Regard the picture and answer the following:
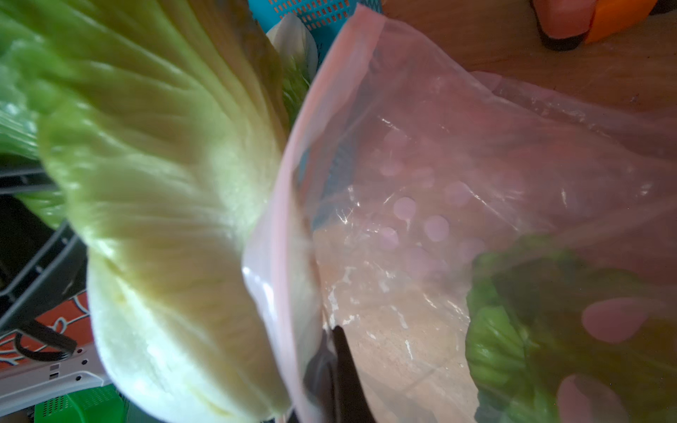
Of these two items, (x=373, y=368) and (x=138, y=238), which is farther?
(x=373, y=368)

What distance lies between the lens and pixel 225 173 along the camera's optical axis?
0.233 ft

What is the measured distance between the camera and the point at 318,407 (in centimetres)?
6.0

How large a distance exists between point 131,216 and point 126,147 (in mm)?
17

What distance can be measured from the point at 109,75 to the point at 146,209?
0.033 m

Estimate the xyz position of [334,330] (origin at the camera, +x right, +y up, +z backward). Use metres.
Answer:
(0.001, -0.043, -0.088)

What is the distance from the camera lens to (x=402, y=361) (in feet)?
0.867

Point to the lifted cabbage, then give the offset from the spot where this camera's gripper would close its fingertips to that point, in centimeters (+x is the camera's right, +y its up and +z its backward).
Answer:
[165,183], offset (-4.7, 5.6, 2.9)

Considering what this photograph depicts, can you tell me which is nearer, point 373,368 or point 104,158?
point 104,158

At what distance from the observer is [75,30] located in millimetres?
58

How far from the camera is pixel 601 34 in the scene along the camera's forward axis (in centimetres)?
19.3

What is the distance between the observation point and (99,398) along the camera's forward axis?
0.669m

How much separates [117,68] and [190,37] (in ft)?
0.065

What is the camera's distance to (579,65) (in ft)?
0.687

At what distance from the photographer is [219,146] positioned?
0.228 feet

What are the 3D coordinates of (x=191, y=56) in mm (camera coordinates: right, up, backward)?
(-38, 38, -65)

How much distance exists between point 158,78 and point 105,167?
0.026 meters

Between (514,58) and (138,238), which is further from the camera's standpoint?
(514,58)
